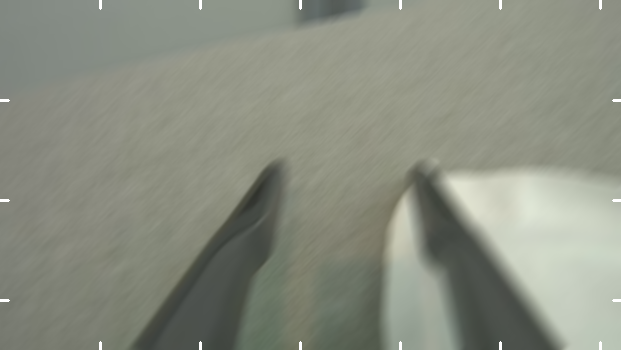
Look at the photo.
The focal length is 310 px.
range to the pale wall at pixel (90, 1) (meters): 0.382
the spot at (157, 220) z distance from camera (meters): 0.124
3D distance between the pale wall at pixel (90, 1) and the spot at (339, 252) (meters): 0.457
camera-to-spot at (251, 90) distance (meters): 0.152
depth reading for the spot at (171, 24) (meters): 0.434
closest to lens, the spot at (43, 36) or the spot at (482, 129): spot at (482, 129)
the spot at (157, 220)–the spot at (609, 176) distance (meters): 0.189
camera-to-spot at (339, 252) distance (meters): 0.115
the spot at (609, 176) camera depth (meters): 0.122
